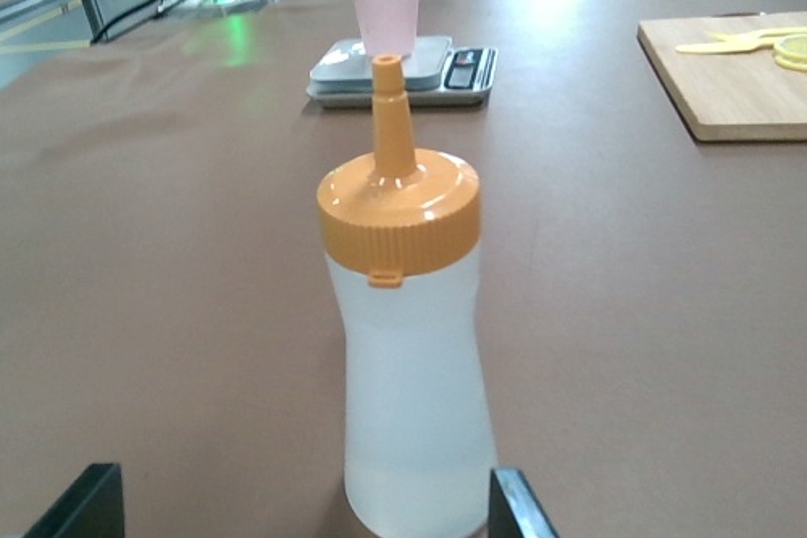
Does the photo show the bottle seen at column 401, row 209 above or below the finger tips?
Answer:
Above.
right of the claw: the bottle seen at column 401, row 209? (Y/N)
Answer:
Y.
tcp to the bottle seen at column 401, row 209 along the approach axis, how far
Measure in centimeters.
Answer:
3.0
